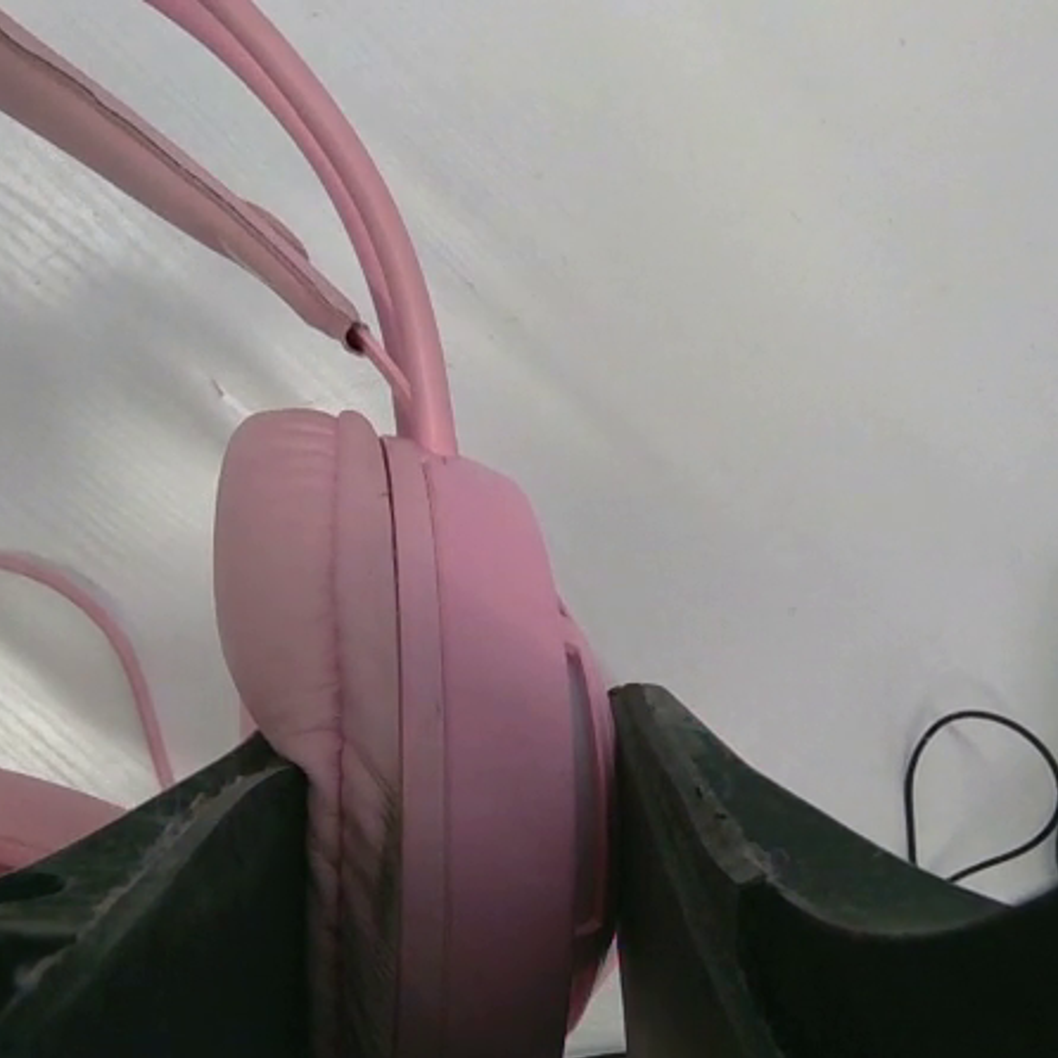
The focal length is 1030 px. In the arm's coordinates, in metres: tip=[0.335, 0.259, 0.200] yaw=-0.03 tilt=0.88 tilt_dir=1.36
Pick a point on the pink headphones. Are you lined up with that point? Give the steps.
Pink headphones: pixel (411, 663)
Spot straight below the gripper: (487, 690)
Gap right in the picture: about -0.016 m
Gap up in the picture: about 0.009 m
Picture right, in the arm's axes = (cos(yaw), sin(yaw)) = (cos(-0.03), sin(-0.03)) = (1.000, -0.030)
Picture up, in the arm's axes = (-sin(yaw), cos(yaw)) = (0.030, 1.000)
Move = gap right * picture right + gap up * picture up = -0.016 * (1.000, -0.030) + 0.009 * (0.030, 1.000) = (-0.016, 0.009) m
Target = tip + move = (0.335, 0.259) + (-0.016, 0.009) = (0.319, 0.268) m
Distance to move = sqrt((-0.016)^2 + 0.009^2) = 0.018 m
Lined up (within 0.02 m)? 0.018 < 0.02, so yes
